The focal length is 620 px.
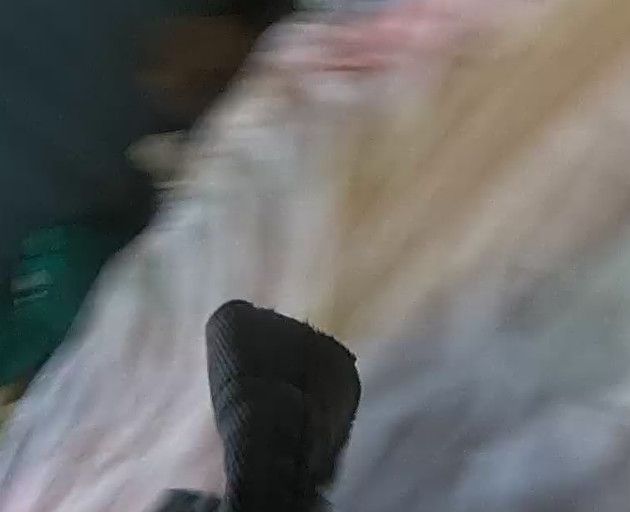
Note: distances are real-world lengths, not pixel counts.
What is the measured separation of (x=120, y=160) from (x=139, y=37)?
415mm

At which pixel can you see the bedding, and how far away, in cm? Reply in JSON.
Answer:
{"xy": [615, 260], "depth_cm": 22.1}

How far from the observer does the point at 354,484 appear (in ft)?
0.797

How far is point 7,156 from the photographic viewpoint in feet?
5.290

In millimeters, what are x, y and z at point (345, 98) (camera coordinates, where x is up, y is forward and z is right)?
(148, 571, 30)

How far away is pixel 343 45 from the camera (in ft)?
2.216

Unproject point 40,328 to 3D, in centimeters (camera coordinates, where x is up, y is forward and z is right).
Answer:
(-15.8, 135.2, -64.1)

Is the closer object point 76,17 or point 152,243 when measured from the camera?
point 152,243

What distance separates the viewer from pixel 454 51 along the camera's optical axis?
46.6cm

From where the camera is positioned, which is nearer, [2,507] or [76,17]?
[2,507]

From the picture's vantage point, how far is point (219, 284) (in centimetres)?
50.8

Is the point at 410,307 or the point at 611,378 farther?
the point at 410,307

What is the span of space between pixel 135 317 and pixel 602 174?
0.447 meters

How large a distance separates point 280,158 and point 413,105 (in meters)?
0.171

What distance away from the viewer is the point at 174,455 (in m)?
0.377

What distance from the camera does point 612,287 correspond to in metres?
0.214

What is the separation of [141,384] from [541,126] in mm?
362

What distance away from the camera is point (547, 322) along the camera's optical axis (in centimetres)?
23.1
